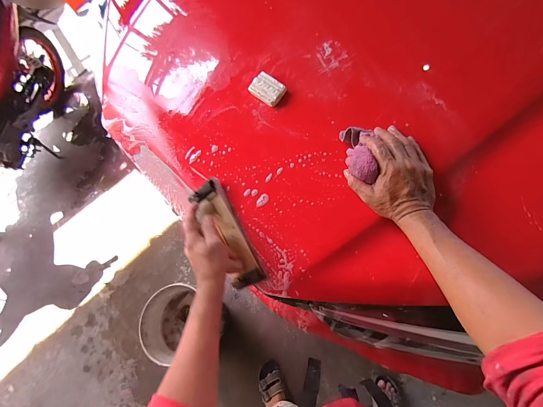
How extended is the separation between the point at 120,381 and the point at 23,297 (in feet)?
2.59

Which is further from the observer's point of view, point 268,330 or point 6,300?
point 6,300

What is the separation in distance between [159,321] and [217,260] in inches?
34.23

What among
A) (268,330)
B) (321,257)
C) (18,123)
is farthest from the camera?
(18,123)

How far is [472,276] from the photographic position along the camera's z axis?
31.9 cm

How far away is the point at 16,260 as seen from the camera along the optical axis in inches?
64.60

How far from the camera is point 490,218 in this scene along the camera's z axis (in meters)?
0.45

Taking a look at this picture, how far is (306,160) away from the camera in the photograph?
1.672 ft

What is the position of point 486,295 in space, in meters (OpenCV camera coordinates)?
(0.240, 0.103, 0.297)

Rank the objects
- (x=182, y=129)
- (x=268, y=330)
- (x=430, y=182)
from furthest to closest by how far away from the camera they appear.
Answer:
(x=268, y=330)
(x=182, y=129)
(x=430, y=182)

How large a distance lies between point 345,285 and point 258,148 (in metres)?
0.31

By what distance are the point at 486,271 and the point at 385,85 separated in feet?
1.19

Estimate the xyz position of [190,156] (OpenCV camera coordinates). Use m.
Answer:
(-0.181, -0.105, 0.594)

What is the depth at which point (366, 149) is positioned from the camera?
1.447 feet

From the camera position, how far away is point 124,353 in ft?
4.45

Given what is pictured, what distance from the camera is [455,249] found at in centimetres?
35.1

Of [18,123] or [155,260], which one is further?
[18,123]

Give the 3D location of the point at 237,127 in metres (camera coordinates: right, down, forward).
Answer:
(-0.071, -0.160, 0.563)

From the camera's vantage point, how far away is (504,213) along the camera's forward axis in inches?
17.14

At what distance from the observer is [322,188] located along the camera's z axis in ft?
1.62

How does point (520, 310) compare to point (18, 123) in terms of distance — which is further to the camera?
point (18, 123)

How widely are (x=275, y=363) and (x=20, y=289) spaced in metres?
1.53

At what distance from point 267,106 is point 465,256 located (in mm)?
425
